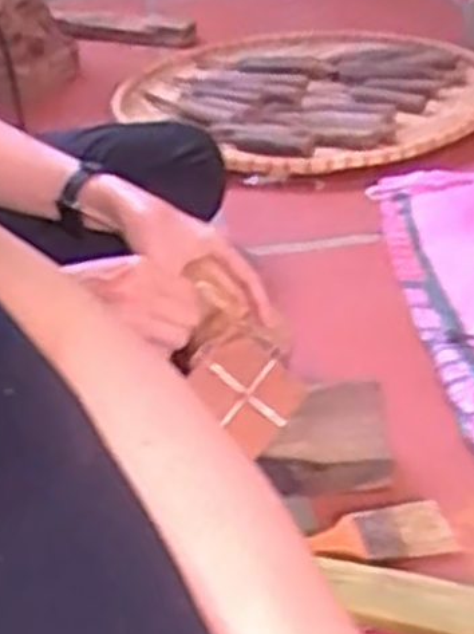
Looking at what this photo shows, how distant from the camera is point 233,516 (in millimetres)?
309

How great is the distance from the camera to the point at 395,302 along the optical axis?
957mm

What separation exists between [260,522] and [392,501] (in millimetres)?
447

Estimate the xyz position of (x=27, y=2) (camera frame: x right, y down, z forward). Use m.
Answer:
(-0.268, -0.398, 1.374)

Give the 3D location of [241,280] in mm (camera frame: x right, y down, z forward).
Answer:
(4, -27, 827)

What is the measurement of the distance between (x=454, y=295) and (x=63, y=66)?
72.2cm

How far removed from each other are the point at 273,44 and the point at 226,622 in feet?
4.24

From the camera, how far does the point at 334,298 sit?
3.240 feet

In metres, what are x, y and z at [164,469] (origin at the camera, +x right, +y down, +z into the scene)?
(-0.021, 0.045, 0.304)

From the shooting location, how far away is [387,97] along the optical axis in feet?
4.43

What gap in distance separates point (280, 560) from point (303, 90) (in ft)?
3.57

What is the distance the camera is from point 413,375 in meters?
0.86

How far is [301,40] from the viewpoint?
4.906 ft

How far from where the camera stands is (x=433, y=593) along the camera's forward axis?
63.6 cm

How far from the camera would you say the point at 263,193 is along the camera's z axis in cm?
118.8

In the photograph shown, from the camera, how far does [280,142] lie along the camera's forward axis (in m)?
1.24
